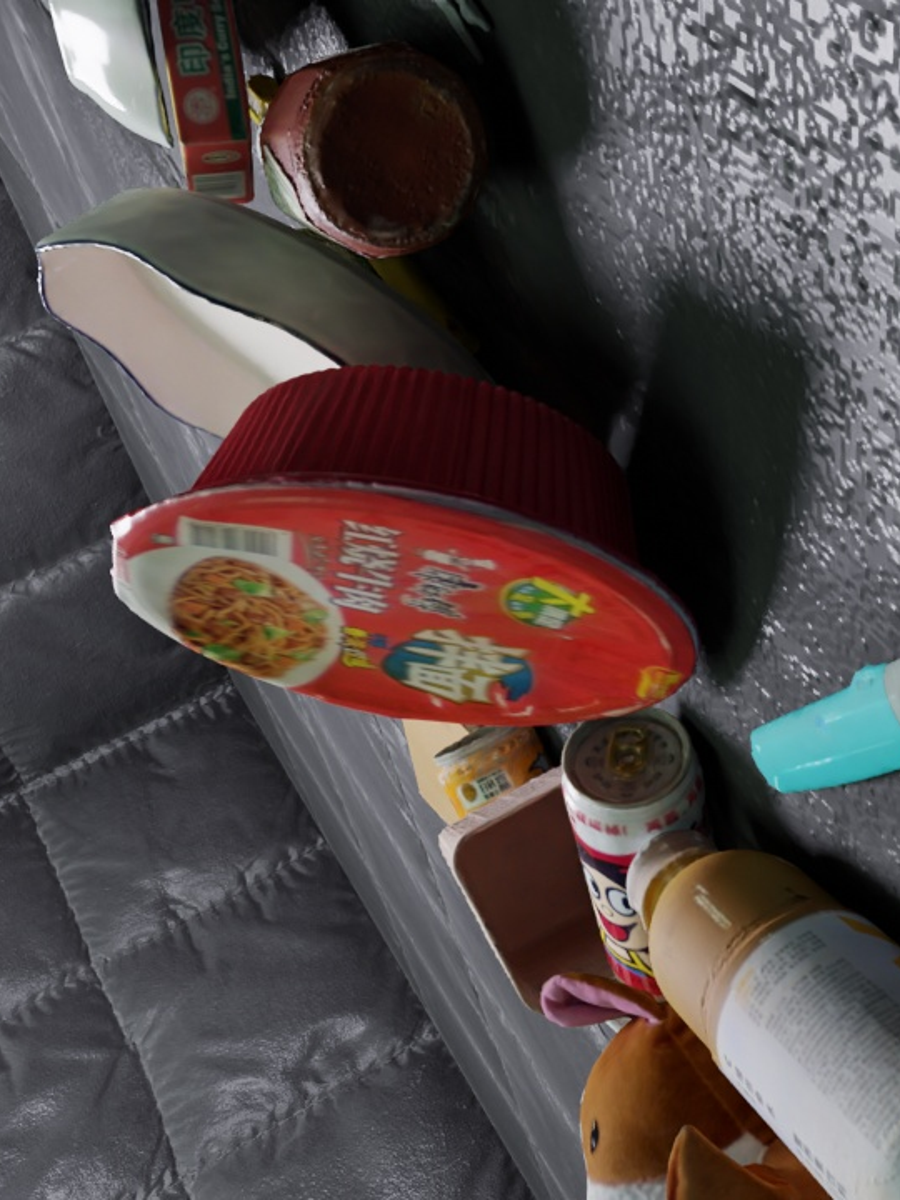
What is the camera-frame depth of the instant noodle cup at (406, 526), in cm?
50.8
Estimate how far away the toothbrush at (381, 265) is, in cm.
62.3
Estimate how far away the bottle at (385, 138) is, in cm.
52.2
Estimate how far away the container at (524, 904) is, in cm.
72.5
